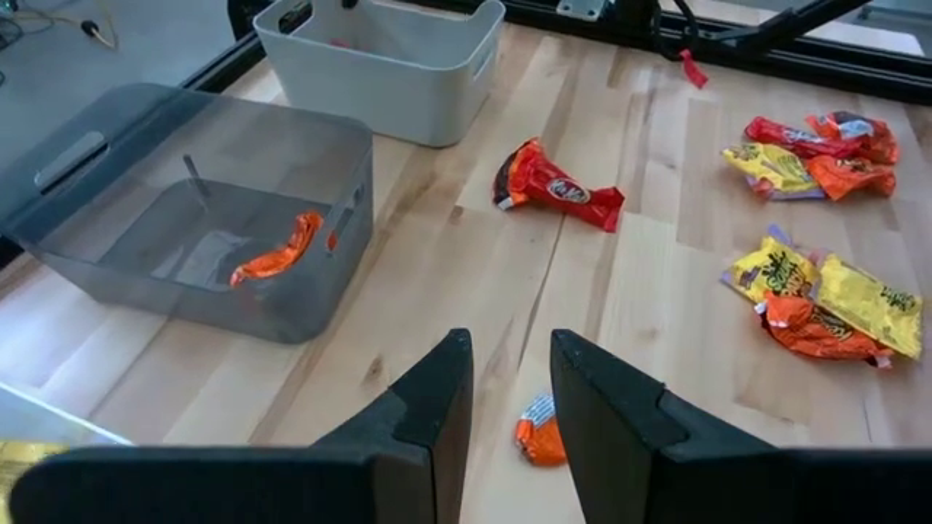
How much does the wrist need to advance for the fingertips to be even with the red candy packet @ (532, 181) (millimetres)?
274 millimetres.
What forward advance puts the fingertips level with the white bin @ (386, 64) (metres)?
0.300 metres.
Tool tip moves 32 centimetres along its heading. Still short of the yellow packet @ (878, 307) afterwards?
No.
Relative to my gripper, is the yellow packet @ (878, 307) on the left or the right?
Right.
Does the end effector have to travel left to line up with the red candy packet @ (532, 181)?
No.
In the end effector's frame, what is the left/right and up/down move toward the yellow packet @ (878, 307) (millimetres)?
272 millimetres right, 81 millimetres down.
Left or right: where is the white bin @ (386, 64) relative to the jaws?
Left.
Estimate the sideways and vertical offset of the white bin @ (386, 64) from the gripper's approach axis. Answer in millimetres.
76 millimetres left, 78 millimetres up.
